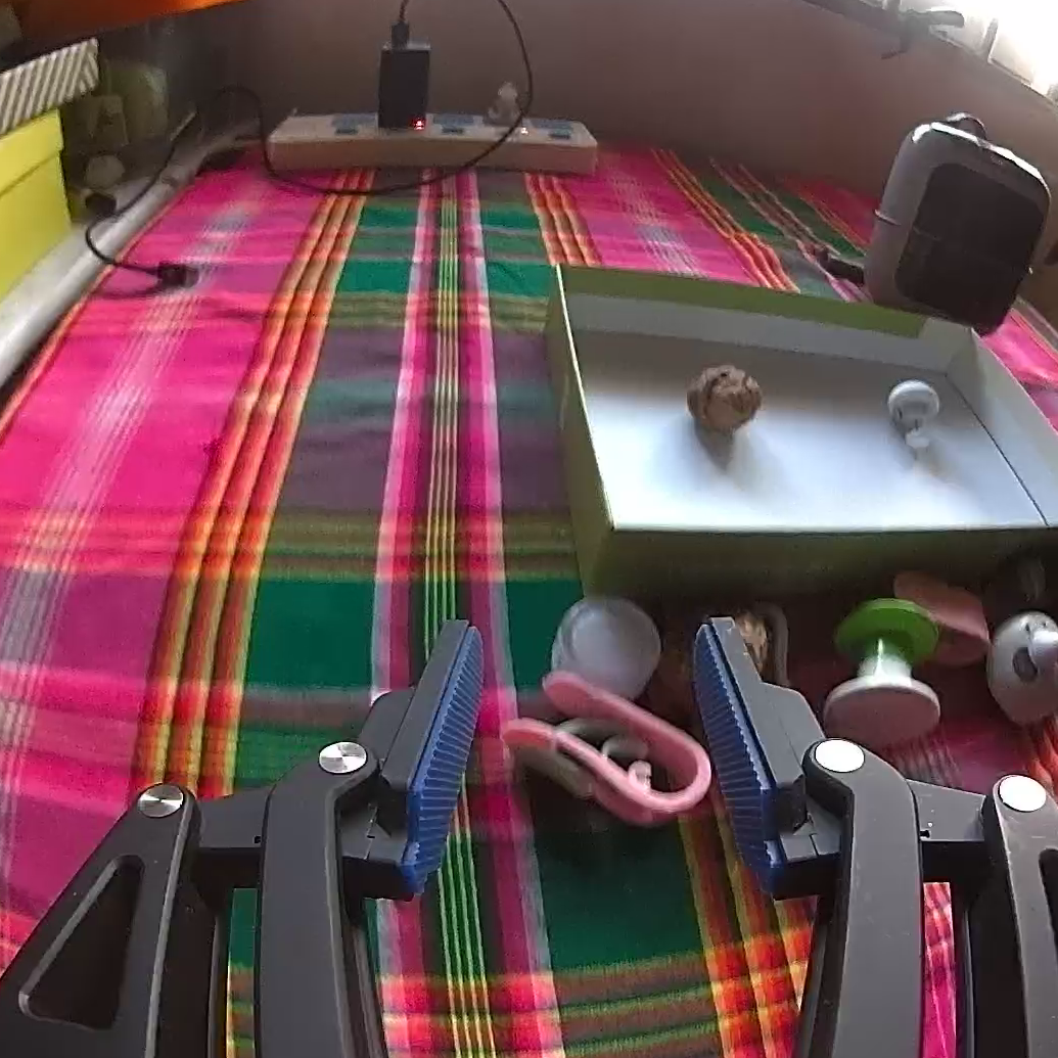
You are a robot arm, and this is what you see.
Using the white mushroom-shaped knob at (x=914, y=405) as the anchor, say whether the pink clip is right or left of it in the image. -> left
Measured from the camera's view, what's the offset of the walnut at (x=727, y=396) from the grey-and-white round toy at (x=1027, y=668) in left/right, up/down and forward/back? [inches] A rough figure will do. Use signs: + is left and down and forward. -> 4, -4, 2
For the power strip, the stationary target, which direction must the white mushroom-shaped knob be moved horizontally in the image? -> left
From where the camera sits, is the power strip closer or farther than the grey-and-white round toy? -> farther
